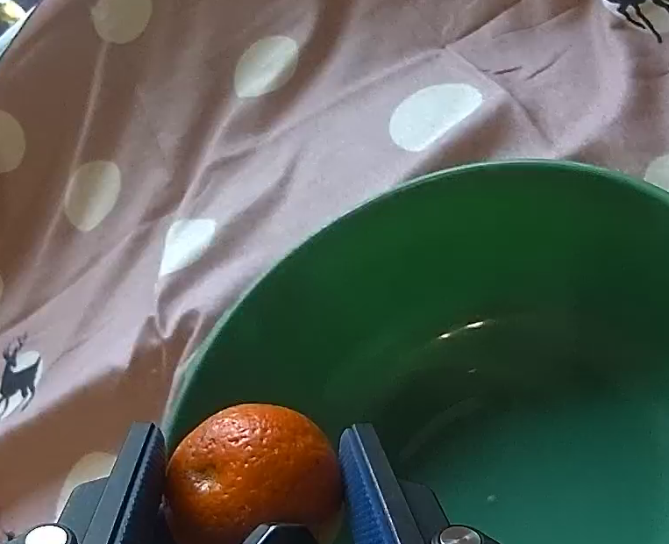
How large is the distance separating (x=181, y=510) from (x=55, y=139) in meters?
0.515

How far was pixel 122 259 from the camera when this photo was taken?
41.8 centimetres

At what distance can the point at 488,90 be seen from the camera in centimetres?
33.7

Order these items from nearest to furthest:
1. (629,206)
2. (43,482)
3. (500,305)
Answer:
(629,206) < (500,305) < (43,482)

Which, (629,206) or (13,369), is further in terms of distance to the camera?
(13,369)

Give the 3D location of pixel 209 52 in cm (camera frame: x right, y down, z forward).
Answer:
(-11.1, -20.8, 47.1)

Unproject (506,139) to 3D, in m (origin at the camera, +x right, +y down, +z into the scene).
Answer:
(0.104, -0.079, 0.305)

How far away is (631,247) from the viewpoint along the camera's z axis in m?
0.161

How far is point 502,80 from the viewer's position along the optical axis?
13.50 inches

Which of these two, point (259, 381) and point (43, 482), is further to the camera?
point (43, 482)

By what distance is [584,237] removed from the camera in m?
0.176

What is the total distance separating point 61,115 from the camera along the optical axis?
49.8 centimetres

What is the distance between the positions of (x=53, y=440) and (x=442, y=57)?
0.392m

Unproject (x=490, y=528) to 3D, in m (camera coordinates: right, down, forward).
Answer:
(0.062, 0.095, 0.183)

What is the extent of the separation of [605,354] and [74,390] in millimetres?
295

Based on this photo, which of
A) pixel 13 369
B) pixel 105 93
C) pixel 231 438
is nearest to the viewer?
pixel 231 438

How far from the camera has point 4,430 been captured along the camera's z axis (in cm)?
31.4

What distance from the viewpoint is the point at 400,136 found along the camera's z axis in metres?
0.355

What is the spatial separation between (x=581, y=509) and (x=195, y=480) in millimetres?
146

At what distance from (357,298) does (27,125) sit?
0.478 metres

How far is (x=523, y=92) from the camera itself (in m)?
0.329

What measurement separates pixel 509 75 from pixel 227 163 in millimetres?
225

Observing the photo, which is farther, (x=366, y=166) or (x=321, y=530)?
(x=366, y=166)
